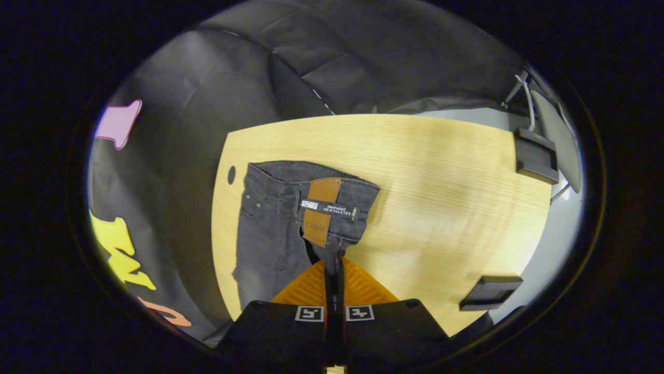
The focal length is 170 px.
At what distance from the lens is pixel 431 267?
14.9 cm

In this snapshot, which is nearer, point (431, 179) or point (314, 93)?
point (431, 179)

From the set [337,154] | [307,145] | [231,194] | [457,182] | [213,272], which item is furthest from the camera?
[213,272]

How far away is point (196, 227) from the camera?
44.5cm

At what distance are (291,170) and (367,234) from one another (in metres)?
0.156

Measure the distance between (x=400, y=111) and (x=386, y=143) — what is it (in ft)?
2.988

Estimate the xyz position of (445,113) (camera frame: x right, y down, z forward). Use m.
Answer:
(0.714, -0.558, 0.751)

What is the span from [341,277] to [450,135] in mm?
203

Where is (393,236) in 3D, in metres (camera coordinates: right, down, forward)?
(0.072, 0.059, 0.179)

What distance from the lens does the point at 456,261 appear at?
134 millimetres

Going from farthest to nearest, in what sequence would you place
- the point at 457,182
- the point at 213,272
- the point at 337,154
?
the point at 213,272 → the point at 337,154 → the point at 457,182

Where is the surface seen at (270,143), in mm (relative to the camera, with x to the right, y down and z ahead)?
(-134, -120, 329)

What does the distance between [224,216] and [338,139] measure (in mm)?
442

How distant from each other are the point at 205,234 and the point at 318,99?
2.908 ft

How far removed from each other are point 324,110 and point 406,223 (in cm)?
88.4

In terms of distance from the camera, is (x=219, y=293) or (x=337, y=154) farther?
(x=219, y=293)

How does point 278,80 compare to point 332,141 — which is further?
point 278,80

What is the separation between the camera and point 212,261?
1.690 ft

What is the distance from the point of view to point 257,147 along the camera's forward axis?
0.358 m

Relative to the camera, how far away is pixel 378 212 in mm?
192

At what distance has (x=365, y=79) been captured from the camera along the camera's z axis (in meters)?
0.611

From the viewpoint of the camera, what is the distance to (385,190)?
0.190 metres

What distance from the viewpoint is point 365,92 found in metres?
0.708
